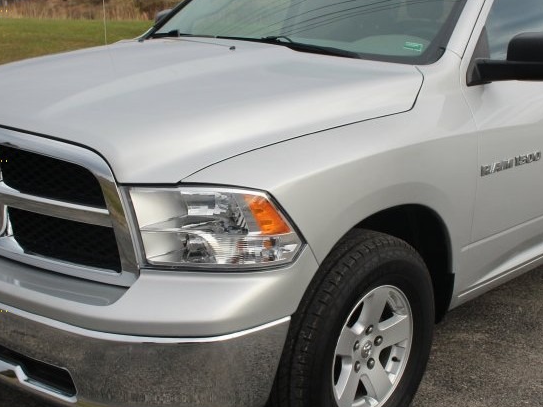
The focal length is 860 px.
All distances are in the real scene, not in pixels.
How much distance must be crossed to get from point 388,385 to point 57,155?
1.45m

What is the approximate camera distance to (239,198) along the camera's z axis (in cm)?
253

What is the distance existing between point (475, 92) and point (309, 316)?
127 cm

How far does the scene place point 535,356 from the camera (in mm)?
4006

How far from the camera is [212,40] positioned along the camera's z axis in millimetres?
3923

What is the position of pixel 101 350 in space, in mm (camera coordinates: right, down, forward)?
(-487, 422, 2501)

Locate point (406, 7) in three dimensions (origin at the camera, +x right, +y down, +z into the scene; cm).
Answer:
(58, -85, 369)

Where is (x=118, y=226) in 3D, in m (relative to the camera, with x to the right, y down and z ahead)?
(-0.45, 0.07, 2.53)

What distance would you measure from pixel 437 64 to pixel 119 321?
1.64 meters

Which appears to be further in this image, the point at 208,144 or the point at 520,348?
the point at 520,348

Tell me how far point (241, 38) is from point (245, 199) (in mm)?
1547

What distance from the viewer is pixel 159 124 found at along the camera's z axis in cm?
265

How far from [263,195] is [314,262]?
30cm

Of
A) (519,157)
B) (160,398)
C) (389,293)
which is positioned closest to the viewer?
(160,398)

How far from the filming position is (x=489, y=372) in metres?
3.83

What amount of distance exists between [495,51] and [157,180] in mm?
1836

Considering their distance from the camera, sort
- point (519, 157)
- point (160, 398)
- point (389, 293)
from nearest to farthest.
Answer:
point (160, 398)
point (389, 293)
point (519, 157)

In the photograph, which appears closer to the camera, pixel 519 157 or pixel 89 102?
pixel 89 102

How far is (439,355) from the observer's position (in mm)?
4013

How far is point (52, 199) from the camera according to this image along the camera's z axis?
270 cm

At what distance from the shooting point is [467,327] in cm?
436

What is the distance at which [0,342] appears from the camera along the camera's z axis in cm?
276
